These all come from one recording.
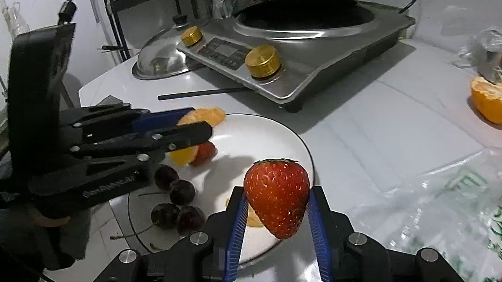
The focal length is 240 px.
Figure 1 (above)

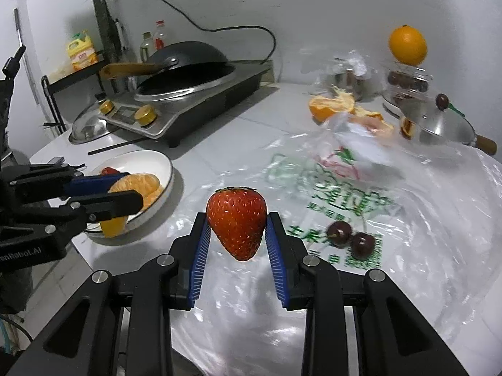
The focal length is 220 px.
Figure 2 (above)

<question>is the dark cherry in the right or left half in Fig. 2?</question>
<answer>right</answer>
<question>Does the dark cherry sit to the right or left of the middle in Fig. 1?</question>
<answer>left</answer>
